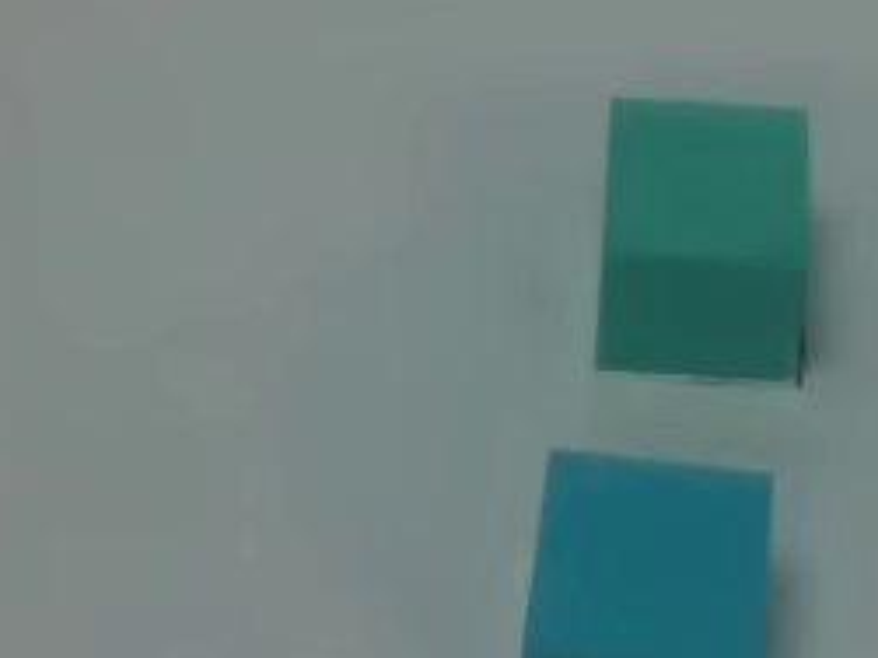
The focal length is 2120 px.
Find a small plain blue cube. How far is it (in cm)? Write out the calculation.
Location: (645, 610)
Edge pixels: (528, 600), (768, 627)
Size in the image = sqrt((768 - 528)**2 + (627 - 600)**2) = 242 px
True size ~ 4.1 cm
Distance = focal length * true size / size in the image = 2120 * 4.1 / 242 = 35.9 cm
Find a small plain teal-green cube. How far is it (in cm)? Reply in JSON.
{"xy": [701, 229], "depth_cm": 41.0}
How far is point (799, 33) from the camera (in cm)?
49.7
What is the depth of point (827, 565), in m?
0.407
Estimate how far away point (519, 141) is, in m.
0.472
